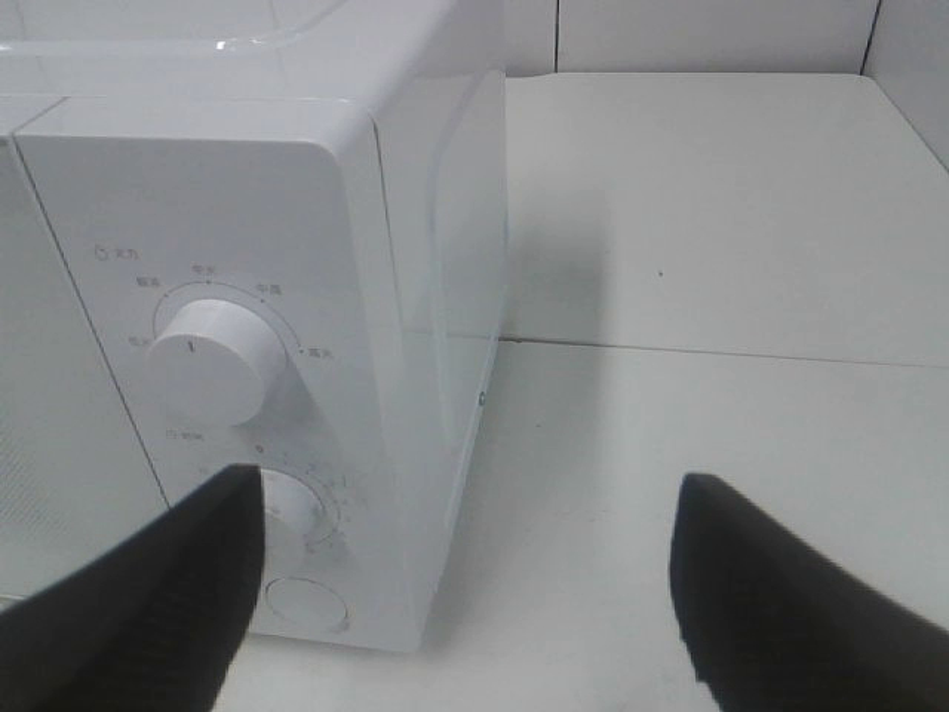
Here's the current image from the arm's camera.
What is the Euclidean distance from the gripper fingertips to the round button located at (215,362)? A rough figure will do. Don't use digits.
one hundred twenty-seven millimetres

